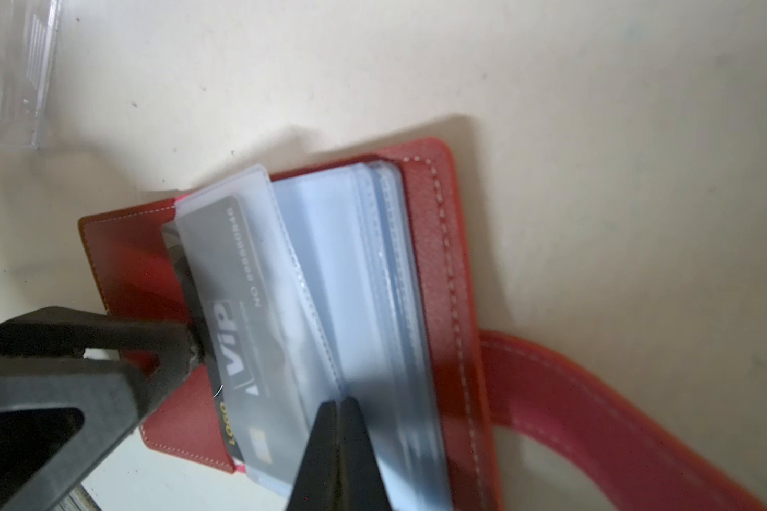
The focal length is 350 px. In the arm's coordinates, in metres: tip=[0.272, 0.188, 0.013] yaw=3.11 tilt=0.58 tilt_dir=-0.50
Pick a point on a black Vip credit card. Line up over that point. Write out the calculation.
Black Vip credit card: at (263, 417)
Going straight down, the gripper lands at: (347, 405)
Offset right in the picture ≈ -0.029 m
Offset up in the picture ≈ -0.012 m
Picture right, in the arm's axes = (cos(yaw), sin(yaw)) = (cos(3.11), sin(3.11)) = (-1.000, 0.032)
Picture up, in the arm's axes = (-sin(yaw), cos(yaw)) = (-0.032, -1.000)
Move = offset right × picture right + offset up × picture up = -0.029 × (-1.000, 0.032) + (-0.012) × (-0.032, -1.000) = (0.029, 0.011) m
Goal = tip + move = (0.272, 0.188) + (0.029, 0.011) = (0.301, 0.199) m
Length of the move = √(0.029² + 0.011²) = 0.031 m
Already lined up (within 0.02 m)? 0.031 ≥ 0.02, so no
